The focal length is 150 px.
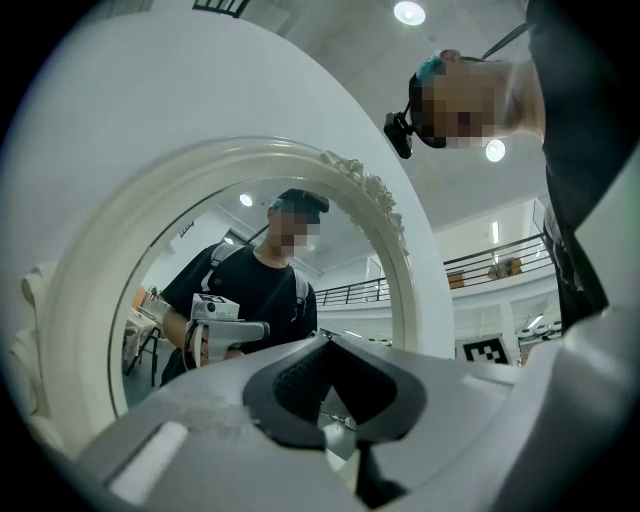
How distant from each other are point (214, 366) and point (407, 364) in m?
0.095

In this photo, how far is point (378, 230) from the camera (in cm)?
33.9

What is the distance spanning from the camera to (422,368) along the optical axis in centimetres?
5.4

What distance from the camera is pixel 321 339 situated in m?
0.100

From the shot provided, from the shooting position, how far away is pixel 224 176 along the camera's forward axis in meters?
0.132

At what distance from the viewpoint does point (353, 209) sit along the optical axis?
0.313 metres

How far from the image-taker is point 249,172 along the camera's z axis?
15.4cm

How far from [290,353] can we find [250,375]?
28 millimetres

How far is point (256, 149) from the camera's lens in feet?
0.460

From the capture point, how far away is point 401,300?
13.11 inches

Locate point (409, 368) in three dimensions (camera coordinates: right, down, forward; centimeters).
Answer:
(4.0, 5.1, 5.6)

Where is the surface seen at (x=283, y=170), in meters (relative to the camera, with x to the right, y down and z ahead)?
(-0.058, -0.126, 0.191)

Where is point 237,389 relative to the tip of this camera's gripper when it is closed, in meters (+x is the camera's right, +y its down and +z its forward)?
(-0.042, -0.003, -0.067)

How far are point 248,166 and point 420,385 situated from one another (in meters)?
0.226

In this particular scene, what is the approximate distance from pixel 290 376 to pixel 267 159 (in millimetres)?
211

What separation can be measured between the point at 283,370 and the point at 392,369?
52 mm

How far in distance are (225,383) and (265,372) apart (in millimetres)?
19

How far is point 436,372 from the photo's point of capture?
0.048 metres

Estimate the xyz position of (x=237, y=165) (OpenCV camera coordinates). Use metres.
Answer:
(-0.095, -0.102, 0.135)
